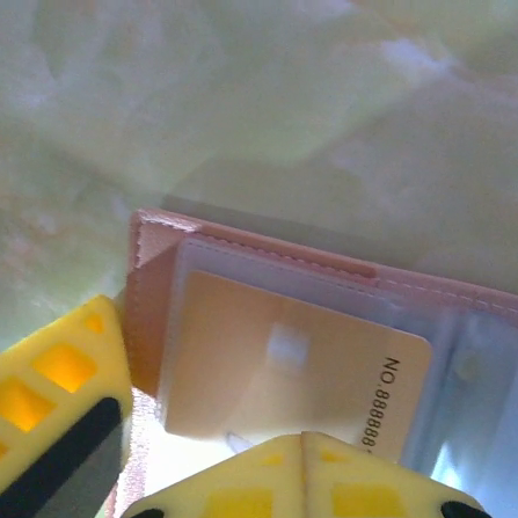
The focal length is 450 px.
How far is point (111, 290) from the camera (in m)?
0.116
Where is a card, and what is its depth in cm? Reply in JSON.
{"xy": [264, 364], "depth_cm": 10.6}
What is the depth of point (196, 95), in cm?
9.9
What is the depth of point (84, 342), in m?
0.095
